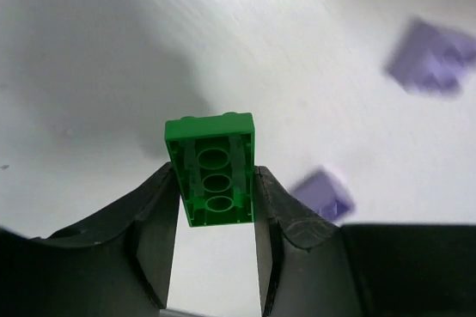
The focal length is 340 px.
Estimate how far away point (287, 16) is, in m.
0.163
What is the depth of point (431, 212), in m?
0.334
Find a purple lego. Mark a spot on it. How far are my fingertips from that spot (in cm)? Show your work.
Where the fingertips would meet: at (216, 171), depth ≈ 14.9 cm
Purple lego: at (435, 57), depth ≈ 17.5 cm
Ahead = object depth - fingertip depth = 17.5 - 14.9 = 2.6 cm
Right of the fingertips ≈ 11.4 cm
Down from the fingertips ≈ -5.7 cm
Total distance = sqrt(ahead^2 + right^2 + down^2) = sqrt(2.6^2 + 11.4^2 + (-5.7)^2) = 13.0 cm
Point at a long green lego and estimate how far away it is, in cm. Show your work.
Location: (211, 148)
Edge pixels: (176, 172), (253, 166)
Size in the image = sqrt((253 - 176)^2 + (172 - 166)^2) = 77 px
True size ≈ 3.0 cm
Depth = focal length * true size / size in the image = 340 * 3.0 / 77 = 13.2 cm
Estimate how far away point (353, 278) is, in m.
0.037
